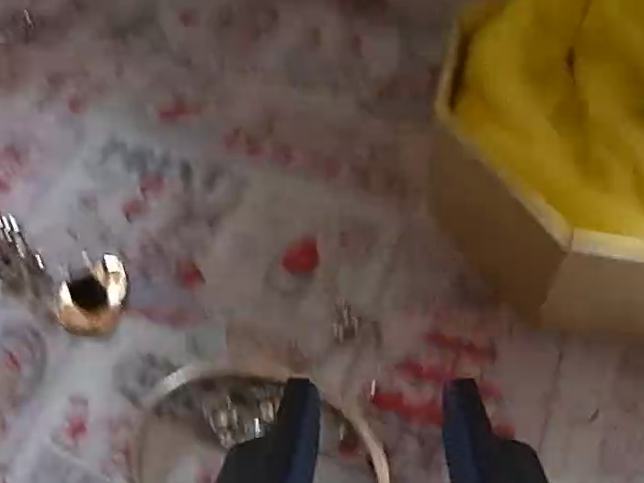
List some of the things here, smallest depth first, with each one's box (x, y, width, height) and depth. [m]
1. silver earring: [197, 381, 83, 69]; 0.134 m
2. silver earring: [332, 301, 47, 44]; 0.148 m

